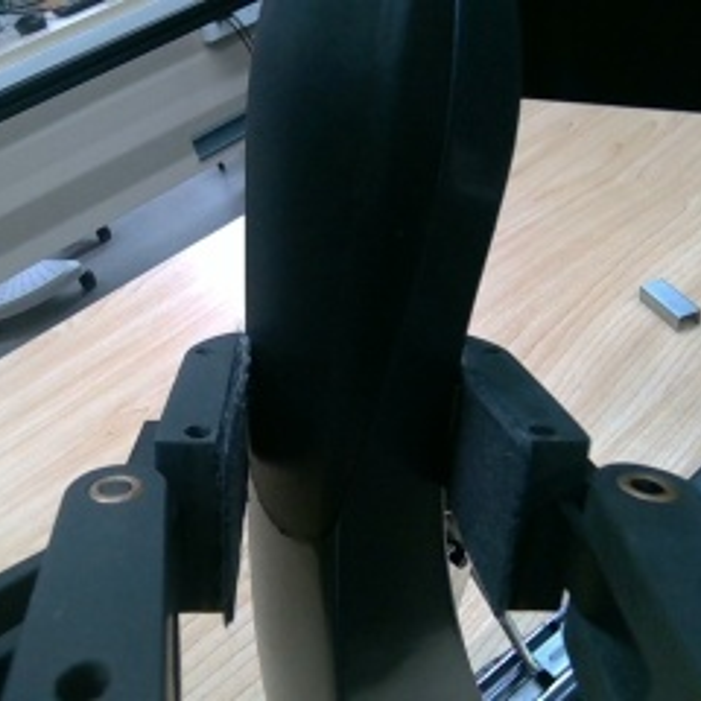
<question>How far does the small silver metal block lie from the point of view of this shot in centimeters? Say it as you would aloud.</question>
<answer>Thirty-four centimetres</answer>
